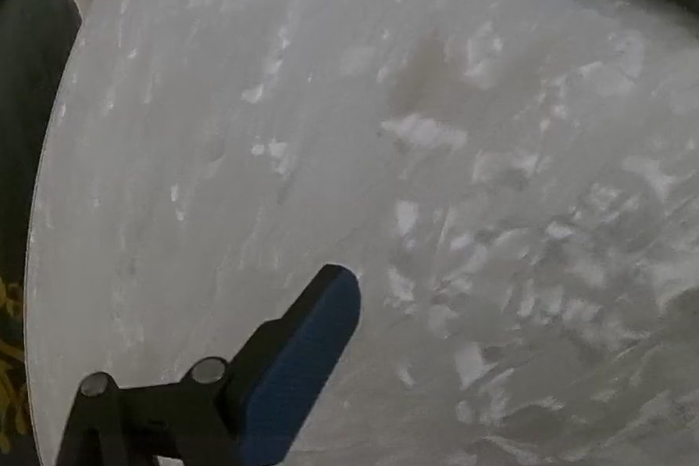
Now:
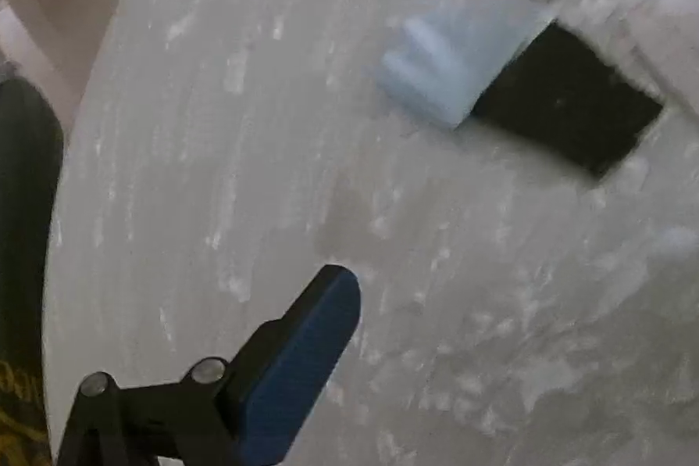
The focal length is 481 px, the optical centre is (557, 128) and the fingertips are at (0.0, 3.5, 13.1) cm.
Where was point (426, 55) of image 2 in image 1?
out of view
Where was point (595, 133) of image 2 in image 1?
out of view
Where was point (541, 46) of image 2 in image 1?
out of view
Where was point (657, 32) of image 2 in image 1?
out of view
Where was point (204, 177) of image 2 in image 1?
[249, 25]
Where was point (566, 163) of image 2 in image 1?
out of view
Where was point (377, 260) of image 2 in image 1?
[472, 117]
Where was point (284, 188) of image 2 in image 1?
[353, 32]
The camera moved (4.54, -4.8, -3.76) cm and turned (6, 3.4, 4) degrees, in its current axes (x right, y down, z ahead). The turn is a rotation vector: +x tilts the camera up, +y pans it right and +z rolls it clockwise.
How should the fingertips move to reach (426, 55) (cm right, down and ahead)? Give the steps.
Match in image 1: out of view, so can't triangulate
Depth by eye ≈ 28.1 cm
Right of the camera ≈ -7.9 cm
Down from the camera ≈ -4.4 cm
From the fingertips = (right, down, depth) − fingertips = (-7.9, -4.4, 28.1) − (0.0, 3.5, 13.1) = (-7.9, -7.9, 15.0) cm
If I closed now, would that point be between the fingertips? no
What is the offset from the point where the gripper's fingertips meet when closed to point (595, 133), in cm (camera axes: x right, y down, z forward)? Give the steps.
Match in image 1: out of view, so can't triangulate
Depth by eye ≈ 26.4 cm
Right of the camera = (x − centre x) × depth / focal length = (595 − 557) × 26.4 / 481 = 2.1 cm
Down from the camera = (y − centre y) × depth / focal length = (133 − 128) × 26.4 / 481 = 0.3 cm
From the fingertips = (right, down, depth) − fingertips = (2.1, 0.3, 26.4) − (0.0, 3.5, 13.1) = (2.1, -3.2, 13.3) cm
If I closed now, would that point be between the fingertips? no
